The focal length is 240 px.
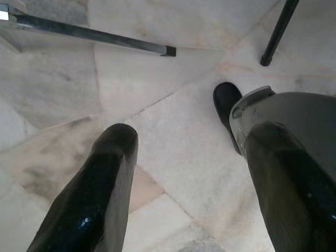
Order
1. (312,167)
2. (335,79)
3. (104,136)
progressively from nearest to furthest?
(312,167) < (104,136) < (335,79)

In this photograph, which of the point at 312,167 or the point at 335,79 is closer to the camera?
the point at 312,167

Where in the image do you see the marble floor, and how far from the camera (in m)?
[179, 73], 0.571 m

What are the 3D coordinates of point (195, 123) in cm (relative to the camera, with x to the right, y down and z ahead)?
(6.7, -0.7, 58.0)

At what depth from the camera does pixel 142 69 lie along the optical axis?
0.576 m

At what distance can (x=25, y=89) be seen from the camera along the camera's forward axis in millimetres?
604

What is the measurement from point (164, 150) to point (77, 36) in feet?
1.065

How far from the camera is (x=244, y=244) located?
60.0 cm

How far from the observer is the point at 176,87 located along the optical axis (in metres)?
0.575

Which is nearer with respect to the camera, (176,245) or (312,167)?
(312,167)

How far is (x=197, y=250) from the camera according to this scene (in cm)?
61.6

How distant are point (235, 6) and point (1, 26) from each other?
45.3cm

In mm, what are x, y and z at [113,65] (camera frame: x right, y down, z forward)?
(-128, -143, 579)

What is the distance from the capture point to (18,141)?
620mm

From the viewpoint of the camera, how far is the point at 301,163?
0.067m

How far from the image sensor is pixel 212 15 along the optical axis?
54.9cm

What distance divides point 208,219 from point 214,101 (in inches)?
11.54

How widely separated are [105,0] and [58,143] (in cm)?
36.0
